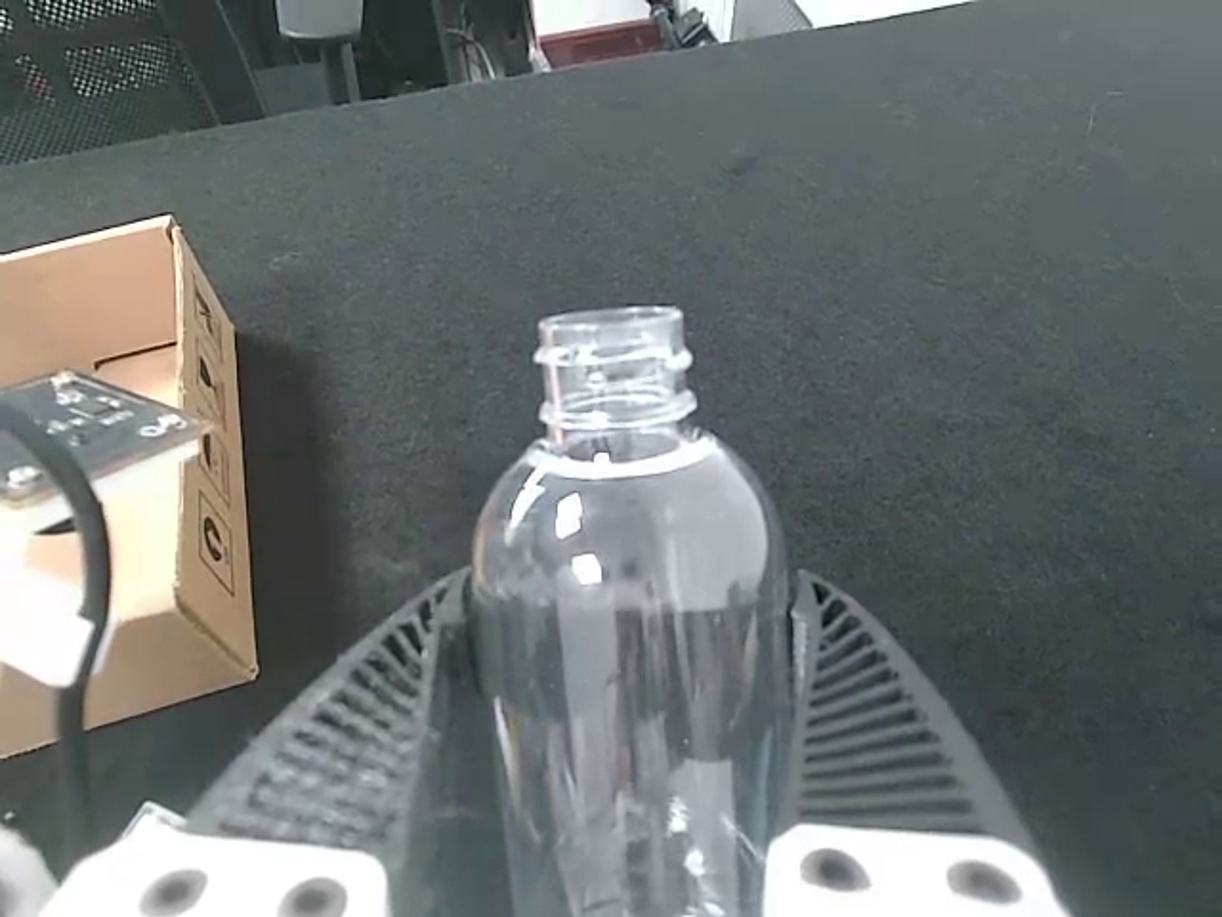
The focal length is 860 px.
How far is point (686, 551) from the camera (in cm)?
10.4
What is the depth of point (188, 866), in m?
0.076
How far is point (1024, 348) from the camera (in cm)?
27.9
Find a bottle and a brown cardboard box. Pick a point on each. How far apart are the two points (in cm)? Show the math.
Bottle: pixel (631, 577), depth ≈ 10.3 cm
Brown cardboard box: pixel (117, 304), depth ≈ 29.2 cm
Offset in the image plane ≈ 17.7 cm
Depth offset = 29.2 - 10.3 = 18.9 cm
Straight-line distance = sqrt(offset in the image plane^2 + depth offset^2) = sqrt(17.7^2 + 18.9^2) = 25.9 cm
